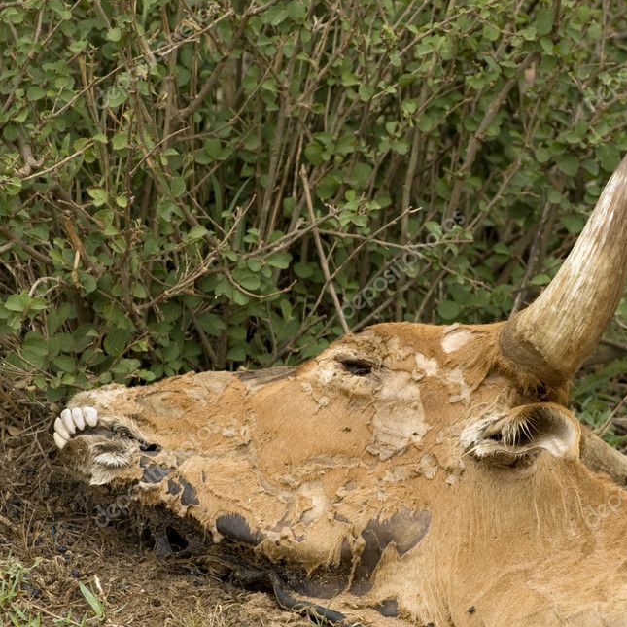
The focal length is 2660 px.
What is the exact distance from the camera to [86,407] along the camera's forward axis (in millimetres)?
8276

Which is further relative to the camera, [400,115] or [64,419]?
[400,115]

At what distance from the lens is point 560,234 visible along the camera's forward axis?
11.0 metres

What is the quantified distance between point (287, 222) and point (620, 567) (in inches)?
133

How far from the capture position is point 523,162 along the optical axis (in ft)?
33.6

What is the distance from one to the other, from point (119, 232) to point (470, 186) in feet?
6.45

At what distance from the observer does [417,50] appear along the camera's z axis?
8.90 meters

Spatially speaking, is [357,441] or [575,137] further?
[575,137]

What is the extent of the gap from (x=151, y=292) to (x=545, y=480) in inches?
93.1

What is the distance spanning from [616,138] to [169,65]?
76.7 inches

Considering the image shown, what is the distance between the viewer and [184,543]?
8.49m

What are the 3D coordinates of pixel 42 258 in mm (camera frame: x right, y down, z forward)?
(-910, -186, 8951)

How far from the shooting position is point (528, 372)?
299 inches

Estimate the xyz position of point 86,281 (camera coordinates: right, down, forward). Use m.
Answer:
(-0.76, -0.11, 8.94)

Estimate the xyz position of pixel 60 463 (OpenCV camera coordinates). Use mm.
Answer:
(-808, 479, 8527)

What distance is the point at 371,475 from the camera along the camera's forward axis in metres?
7.92

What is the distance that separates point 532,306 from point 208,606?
1.48 m

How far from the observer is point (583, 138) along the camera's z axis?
9.94 m

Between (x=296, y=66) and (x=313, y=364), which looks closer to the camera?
(x=313, y=364)

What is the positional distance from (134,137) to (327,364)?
102 centimetres

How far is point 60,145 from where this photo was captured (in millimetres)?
9584
